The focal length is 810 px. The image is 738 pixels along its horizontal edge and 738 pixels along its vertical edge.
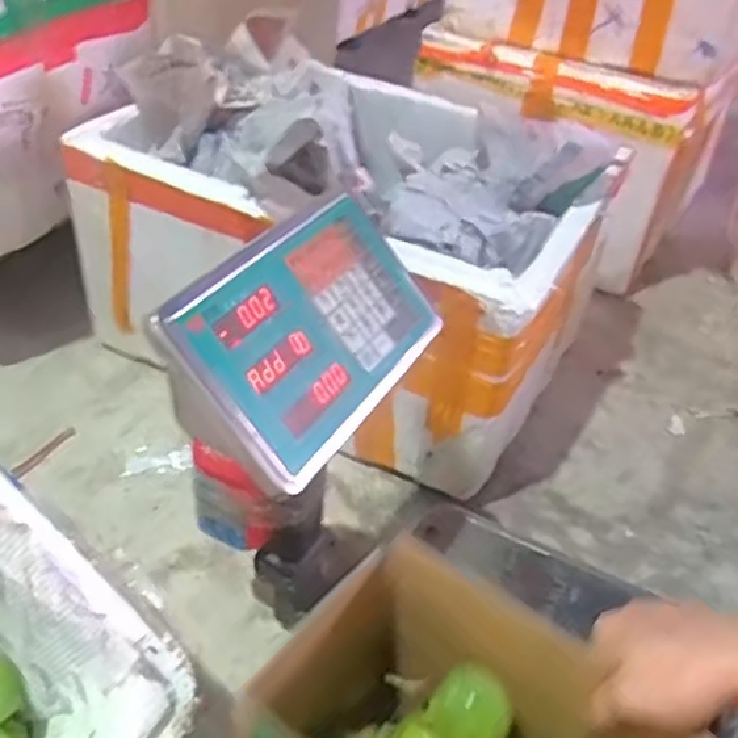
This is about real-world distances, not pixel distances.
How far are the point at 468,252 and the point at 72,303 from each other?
58.2 centimetres

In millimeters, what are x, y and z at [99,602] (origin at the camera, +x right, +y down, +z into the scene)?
(-169, 146, 507)

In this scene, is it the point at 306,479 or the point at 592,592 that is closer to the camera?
the point at 306,479

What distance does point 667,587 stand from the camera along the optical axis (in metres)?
0.910

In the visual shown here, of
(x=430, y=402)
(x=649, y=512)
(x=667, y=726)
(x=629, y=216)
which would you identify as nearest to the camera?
(x=667, y=726)

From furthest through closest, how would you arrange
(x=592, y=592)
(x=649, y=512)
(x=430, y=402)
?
1. (x=649, y=512)
2. (x=430, y=402)
3. (x=592, y=592)

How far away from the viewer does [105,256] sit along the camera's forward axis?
1.015 meters

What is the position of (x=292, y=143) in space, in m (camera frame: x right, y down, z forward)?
(-0.079, -0.233, 0.841)

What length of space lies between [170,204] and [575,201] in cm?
46.6

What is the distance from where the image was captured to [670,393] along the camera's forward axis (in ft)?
3.892

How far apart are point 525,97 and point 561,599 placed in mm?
764

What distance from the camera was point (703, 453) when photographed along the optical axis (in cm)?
111.9

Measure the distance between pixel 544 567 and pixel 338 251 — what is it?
0.388m

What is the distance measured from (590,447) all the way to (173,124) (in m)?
0.680

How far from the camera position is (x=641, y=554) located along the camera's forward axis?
0.957 meters

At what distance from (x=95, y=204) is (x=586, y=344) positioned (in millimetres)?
746

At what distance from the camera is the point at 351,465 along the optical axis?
1007 mm

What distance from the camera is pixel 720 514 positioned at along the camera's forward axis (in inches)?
39.13

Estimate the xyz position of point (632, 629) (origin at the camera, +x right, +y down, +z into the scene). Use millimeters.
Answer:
(141, 140, 434)

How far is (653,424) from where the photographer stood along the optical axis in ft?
3.755

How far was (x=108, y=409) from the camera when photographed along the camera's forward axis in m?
1.055

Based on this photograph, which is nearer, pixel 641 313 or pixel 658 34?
pixel 658 34

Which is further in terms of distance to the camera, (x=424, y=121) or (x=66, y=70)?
(x=424, y=121)
